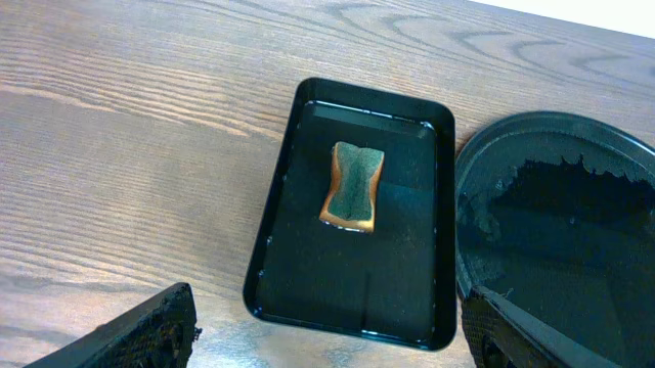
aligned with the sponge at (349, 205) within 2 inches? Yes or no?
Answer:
no
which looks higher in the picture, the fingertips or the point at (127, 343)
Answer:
the fingertips
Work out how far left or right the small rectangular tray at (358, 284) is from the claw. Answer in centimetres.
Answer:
3 centimetres right
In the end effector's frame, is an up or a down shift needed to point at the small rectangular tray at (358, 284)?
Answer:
down
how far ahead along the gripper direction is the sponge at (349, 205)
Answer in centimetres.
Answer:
roughly 22 centimetres
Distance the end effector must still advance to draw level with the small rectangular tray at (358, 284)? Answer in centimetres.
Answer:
roughly 18 centimetres
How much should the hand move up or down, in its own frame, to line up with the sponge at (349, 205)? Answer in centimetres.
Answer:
9 centimetres down
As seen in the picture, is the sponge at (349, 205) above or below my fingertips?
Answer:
above
